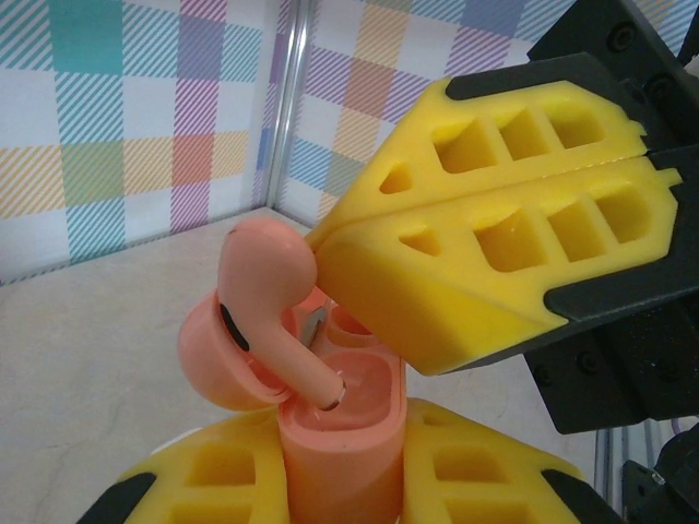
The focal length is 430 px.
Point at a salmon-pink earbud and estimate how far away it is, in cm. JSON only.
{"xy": [268, 270], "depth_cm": 5.8}
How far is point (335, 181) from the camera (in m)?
0.877
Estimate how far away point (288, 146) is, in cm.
90.0
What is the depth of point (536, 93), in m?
0.080
